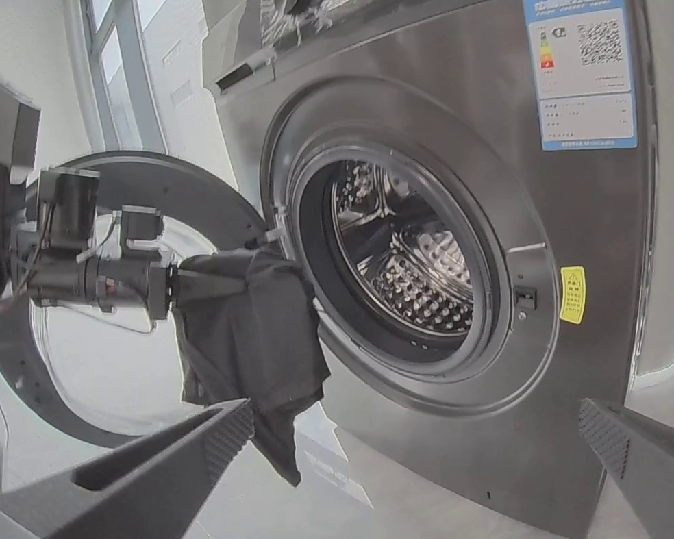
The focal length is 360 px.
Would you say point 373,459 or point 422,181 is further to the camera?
point 373,459

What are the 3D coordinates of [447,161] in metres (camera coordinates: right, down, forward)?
(0.095, -0.094, 0.290)

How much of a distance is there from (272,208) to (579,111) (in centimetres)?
46.3

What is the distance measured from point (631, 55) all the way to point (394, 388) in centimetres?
51.9

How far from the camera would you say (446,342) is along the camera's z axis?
0.49 meters

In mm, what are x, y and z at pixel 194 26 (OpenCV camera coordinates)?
(-858, -1304, 1693)

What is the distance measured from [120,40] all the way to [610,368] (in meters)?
3.12

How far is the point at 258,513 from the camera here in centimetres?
65.8

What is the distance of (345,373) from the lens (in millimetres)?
635

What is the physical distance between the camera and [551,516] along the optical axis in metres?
0.41

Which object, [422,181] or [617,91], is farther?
[422,181]

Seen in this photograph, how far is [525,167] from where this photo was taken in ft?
0.76

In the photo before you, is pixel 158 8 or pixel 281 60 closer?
pixel 281 60

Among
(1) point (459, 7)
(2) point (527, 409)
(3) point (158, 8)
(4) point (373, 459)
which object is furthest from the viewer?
(3) point (158, 8)

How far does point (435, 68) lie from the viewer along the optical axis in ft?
0.81

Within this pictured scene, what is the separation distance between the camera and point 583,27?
153 mm

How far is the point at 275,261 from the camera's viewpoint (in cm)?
36.4

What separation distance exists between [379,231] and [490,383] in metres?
0.43

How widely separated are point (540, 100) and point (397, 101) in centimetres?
13.4

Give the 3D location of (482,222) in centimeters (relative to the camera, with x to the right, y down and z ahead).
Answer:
(12.7, -4.0, 29.4)

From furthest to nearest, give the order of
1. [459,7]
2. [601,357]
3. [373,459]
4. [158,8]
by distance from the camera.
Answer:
[158,8]
[373,459]
[601,357]
[459,7]

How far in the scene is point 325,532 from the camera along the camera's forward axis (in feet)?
1.92

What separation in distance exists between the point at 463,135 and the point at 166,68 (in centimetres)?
248.5
